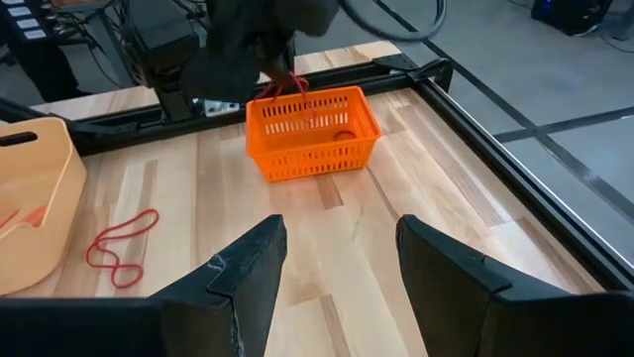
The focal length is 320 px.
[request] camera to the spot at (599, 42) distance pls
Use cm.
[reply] Estimated at 226.9 centimetres.
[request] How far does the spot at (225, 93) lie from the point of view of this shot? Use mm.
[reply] I'd say 257 millimetres.
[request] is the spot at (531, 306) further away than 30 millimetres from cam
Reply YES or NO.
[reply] YES
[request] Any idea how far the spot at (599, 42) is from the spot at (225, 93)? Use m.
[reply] approx 3.035 metres
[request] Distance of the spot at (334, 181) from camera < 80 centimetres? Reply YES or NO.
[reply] YES
